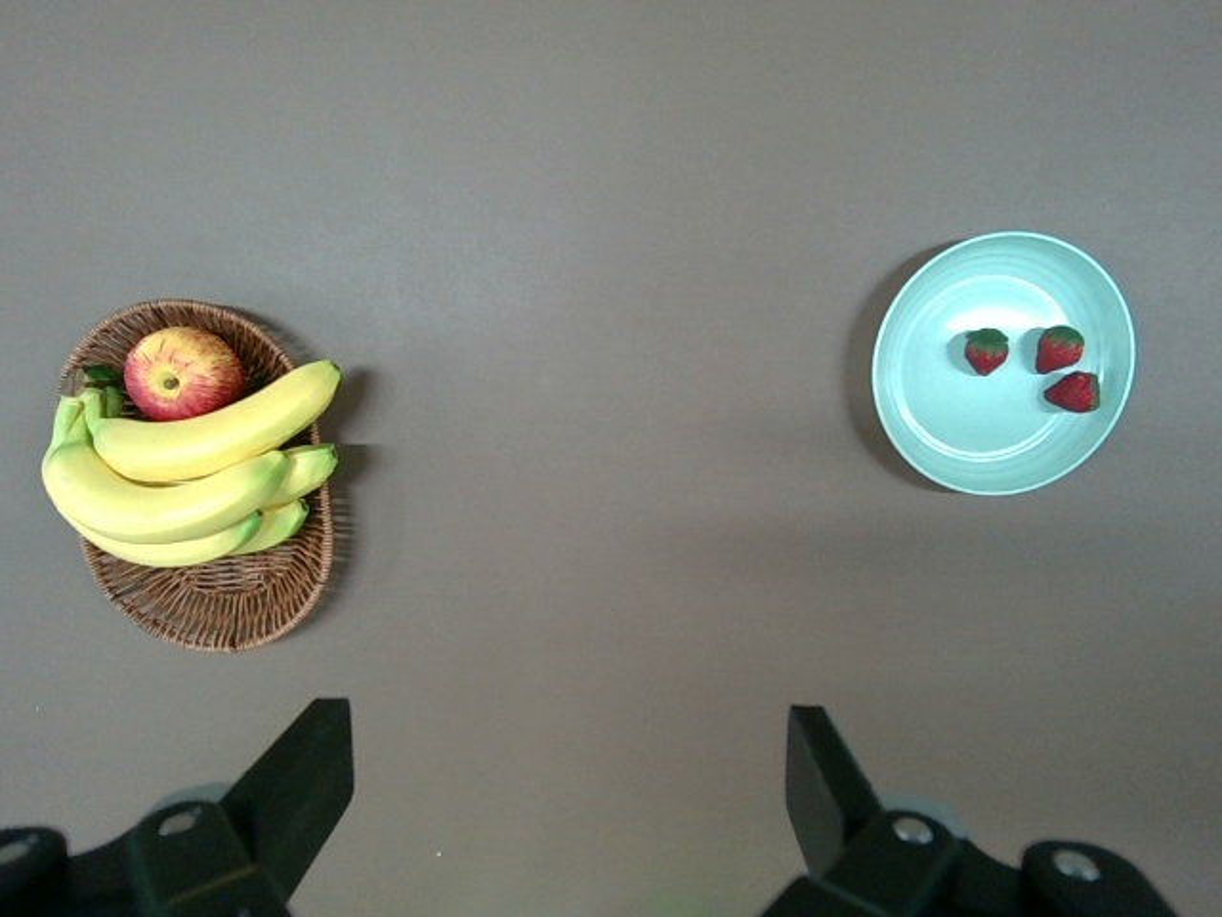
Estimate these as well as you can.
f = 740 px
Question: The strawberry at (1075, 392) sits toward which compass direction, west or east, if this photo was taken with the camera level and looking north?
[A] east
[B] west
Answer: A

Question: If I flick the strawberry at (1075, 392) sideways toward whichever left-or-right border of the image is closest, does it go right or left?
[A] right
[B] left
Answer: A

